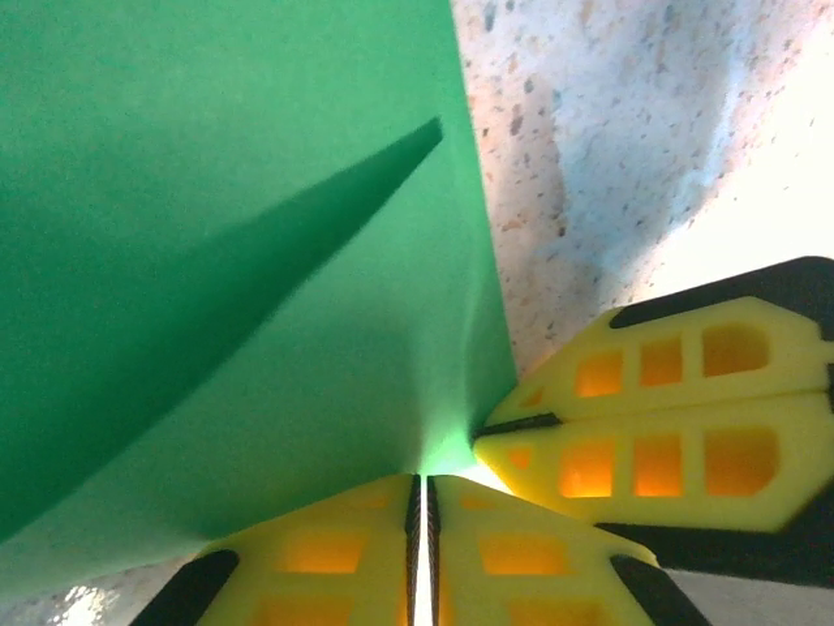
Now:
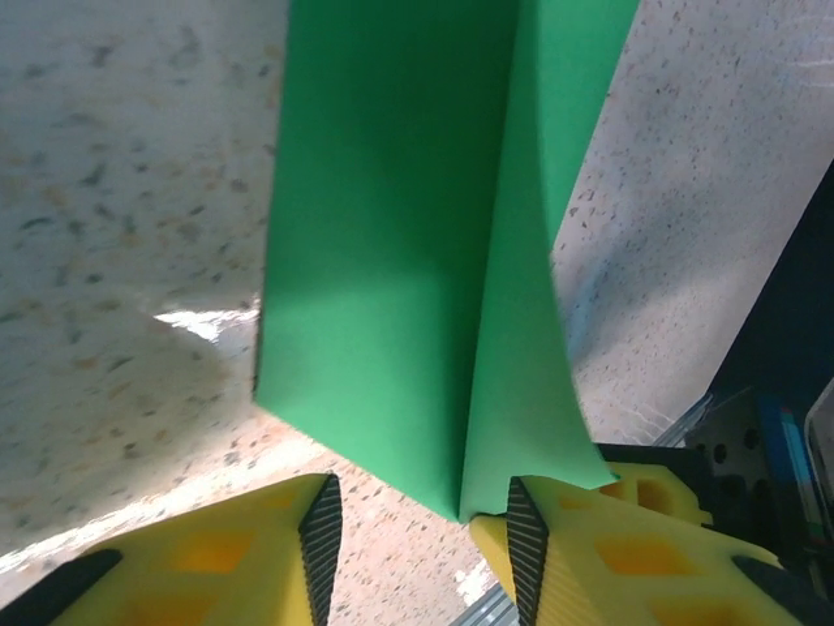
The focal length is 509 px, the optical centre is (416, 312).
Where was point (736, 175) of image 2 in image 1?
out of view
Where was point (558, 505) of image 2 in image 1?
on the gripper
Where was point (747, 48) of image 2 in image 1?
out of view
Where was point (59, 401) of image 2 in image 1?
out of view
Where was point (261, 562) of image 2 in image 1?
on the gripper
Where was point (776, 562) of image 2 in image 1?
on the gripper
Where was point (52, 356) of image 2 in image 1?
out of view
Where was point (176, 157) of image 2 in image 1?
out of view
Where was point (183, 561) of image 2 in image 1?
on the gripper
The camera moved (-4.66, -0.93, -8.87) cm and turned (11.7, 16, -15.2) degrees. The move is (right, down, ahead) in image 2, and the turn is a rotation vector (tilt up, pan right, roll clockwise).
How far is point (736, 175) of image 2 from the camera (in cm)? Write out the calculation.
Match in image 1: out of view, so can't triangulate
Estimated depth ≈ 27.2 cm
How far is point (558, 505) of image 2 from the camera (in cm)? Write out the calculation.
Match in image 1: it moves with the camera, so can't triangulate
Estimated depth ≈ 7.5 cm
